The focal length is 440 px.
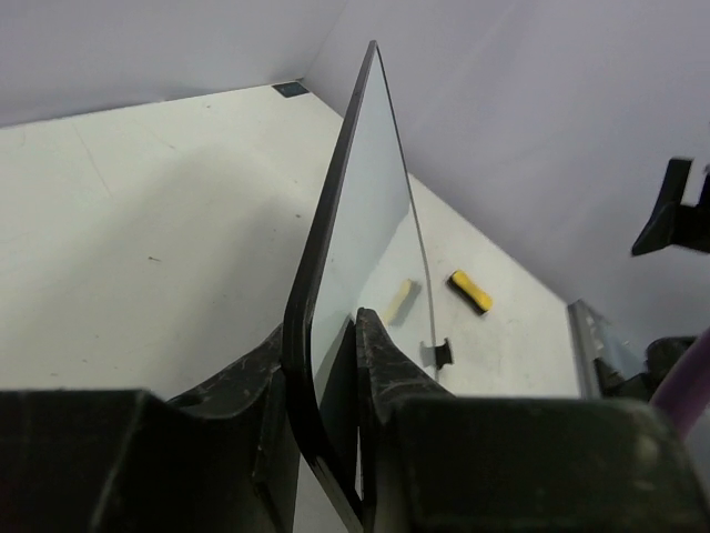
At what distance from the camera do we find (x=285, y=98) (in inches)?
29.49

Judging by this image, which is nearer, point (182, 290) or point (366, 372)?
point (366, 372)

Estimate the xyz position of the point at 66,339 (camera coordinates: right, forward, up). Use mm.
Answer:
(-184, 283, -45)

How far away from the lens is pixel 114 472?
0.031m

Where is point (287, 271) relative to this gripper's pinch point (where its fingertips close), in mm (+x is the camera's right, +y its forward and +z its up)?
(-56, 306, 16)

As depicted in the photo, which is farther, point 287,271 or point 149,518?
point 287,271

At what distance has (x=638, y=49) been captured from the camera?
0.703 meters

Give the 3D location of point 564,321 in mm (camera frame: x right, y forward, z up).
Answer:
(410, 817, -96)

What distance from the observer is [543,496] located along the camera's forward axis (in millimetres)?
30

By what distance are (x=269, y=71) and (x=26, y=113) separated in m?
0.433

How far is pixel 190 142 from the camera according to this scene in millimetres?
505

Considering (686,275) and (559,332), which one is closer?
(559,332)

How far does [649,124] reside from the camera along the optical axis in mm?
743

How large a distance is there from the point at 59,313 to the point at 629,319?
1.003 meters

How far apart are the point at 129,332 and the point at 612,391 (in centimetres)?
71.2

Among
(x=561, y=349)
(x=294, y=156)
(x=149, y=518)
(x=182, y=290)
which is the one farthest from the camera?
(x=561, y=349)

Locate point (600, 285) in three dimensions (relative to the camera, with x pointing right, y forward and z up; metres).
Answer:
(0.525, 0.892, -0.031)

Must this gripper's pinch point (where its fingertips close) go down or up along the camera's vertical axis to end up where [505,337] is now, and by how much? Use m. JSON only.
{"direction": "down", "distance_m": 0.081}

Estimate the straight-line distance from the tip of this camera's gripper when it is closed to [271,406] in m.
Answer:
0.075

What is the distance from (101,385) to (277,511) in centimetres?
24.9

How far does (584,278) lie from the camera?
895 mm

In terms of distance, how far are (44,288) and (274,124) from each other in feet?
1.449

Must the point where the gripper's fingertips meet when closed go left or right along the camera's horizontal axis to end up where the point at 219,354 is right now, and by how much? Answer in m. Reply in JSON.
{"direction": "left", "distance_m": 0.095}

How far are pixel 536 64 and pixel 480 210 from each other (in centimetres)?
28.1

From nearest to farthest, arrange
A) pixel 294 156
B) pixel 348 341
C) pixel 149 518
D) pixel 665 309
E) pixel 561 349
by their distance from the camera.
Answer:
pixel 149 518, pixel 348 341, pixel 294 156, pixel 561 349, pixel 665 309

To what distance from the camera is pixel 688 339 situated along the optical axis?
65.0 cm

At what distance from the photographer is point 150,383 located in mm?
296
